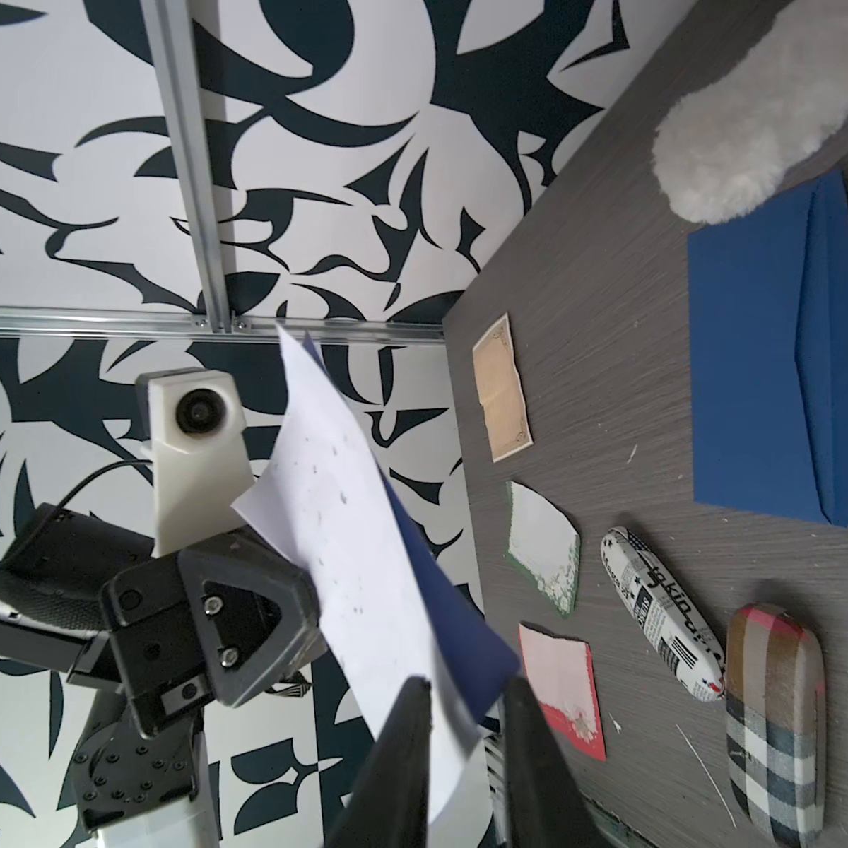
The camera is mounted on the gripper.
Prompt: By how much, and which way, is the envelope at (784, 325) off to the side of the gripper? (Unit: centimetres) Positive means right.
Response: +22.3

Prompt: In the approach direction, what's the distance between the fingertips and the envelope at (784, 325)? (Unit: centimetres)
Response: 27.9

